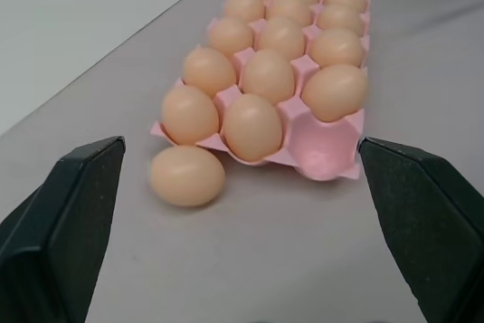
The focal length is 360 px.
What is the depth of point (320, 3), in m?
0.348
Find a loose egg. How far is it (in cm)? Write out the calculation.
Location: (185, 175)
Endpoints: (150, 176), (224, 176)
Span in pixels = 224 - 150 = 74 px
Actual span ≈ 4.6 cm
Distance = focal length × actual span / span in pixels = 360 × 4.6 / 74 = 22.4 cm
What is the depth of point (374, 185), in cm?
9.7
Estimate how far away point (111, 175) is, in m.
0.092
